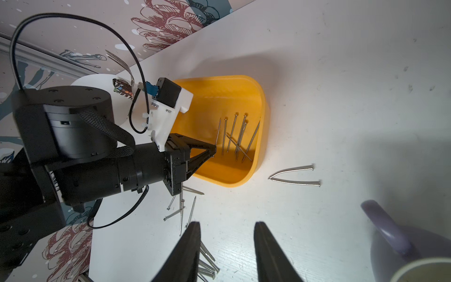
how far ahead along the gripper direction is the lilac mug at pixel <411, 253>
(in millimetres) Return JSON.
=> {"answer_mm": 11}
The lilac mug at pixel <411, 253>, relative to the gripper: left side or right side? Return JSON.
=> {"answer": "right"}
